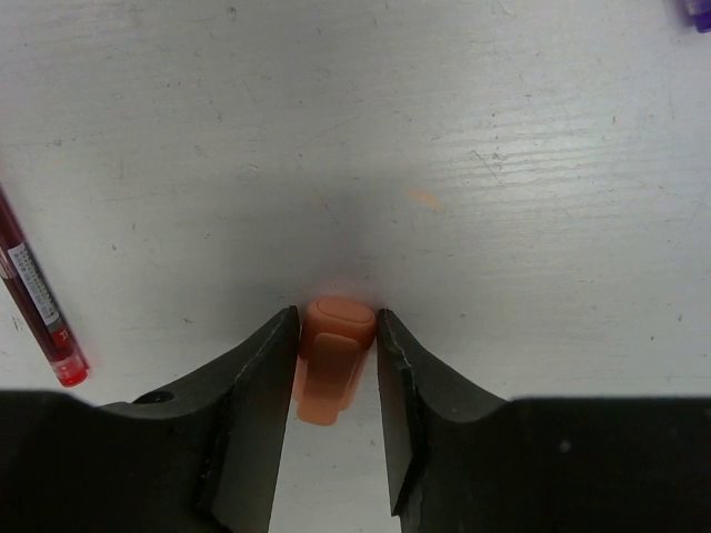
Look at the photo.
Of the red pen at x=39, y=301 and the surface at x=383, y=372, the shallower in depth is the surface at x=383, y=372.
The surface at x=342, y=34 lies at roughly 10.7 centimeters from the camera.
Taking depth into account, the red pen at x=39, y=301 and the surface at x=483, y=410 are 15.1 centimeters apart.
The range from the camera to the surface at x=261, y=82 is 11.3 centimeters.
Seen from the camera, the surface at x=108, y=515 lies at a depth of 3.9 centimeters.
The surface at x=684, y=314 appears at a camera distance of 14.0 centimeters.
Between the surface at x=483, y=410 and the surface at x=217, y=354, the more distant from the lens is the surface at x=217, y=354.
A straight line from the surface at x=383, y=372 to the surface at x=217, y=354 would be 7.3 centimeters long.
